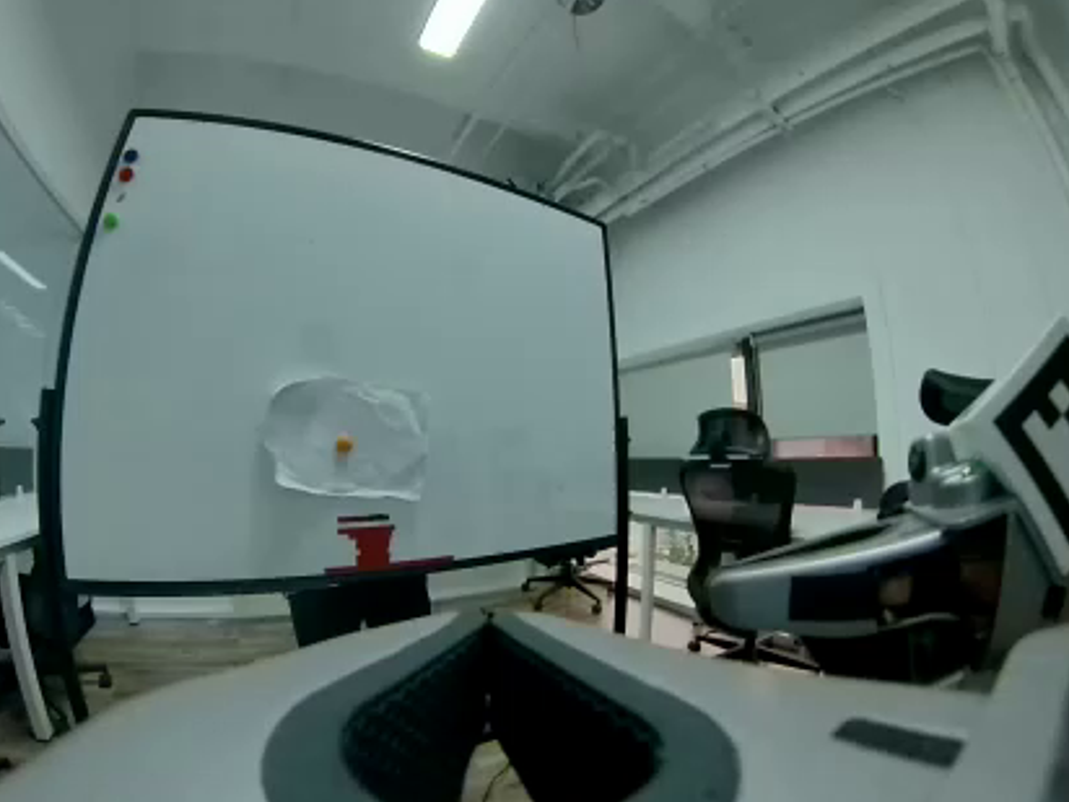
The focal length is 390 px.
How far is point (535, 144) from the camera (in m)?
2.807
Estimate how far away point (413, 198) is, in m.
0.787
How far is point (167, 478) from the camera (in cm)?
53.8
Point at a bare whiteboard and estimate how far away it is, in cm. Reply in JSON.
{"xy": [265, 255], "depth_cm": 63.6}
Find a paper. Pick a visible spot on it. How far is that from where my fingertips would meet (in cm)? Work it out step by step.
Where the fingertips would meet: at (510, 599), depth ~ 11.0 cm
Paper: at (336, 437), depth ~ 67.7 cm
Forward = object depth - fingertip depth = 67.7 - 11.0 = 56.7 cm
Right of the fingertips ~ -27.3 cm
Down from the fingertips ~ -2.2 cm
Distance = sqrt(forward**2 + right**2 + down**2) = sqrt(56.7**2 + (-27.3)**2 + (-2.2)**2) = 63.0 cm
